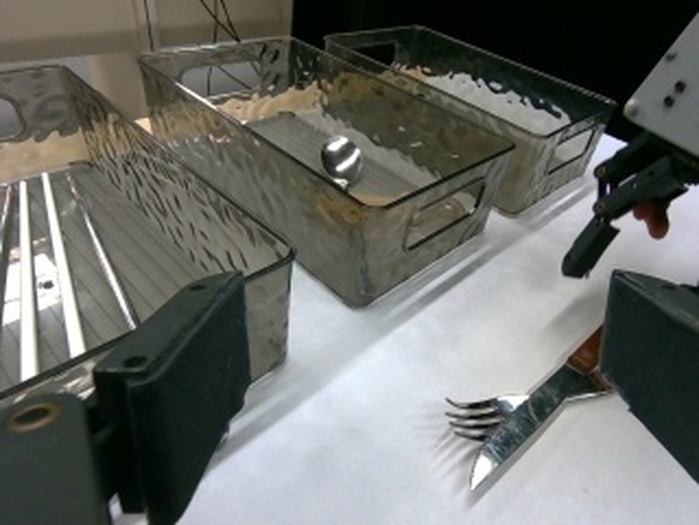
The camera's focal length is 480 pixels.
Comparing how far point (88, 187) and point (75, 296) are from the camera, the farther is point (88, 187).
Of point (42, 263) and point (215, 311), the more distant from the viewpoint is point (42, 263).
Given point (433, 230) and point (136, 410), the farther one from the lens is point (433, 230).
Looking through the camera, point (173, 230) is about 31.4cm away.
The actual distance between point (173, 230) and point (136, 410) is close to 26.6cm.
